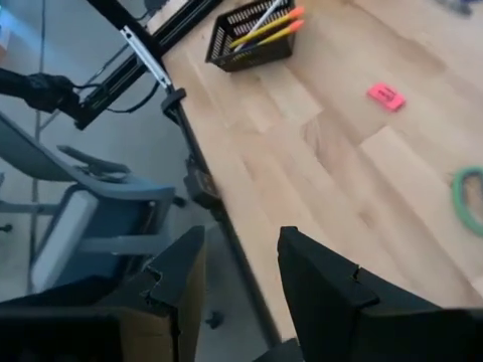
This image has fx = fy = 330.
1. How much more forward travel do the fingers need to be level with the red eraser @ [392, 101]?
about 32.4 cm
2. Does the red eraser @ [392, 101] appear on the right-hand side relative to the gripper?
yes
